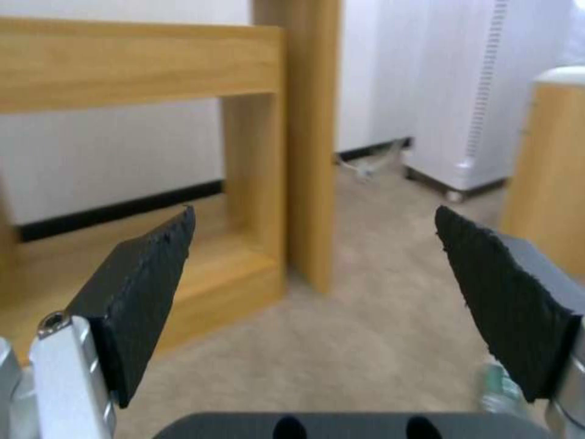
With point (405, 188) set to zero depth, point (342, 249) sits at -0.40 meters.
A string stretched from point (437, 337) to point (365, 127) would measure 1.16 meters.
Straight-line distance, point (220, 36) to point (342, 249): 0.64 meters.
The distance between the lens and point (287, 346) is 0.69 meters.
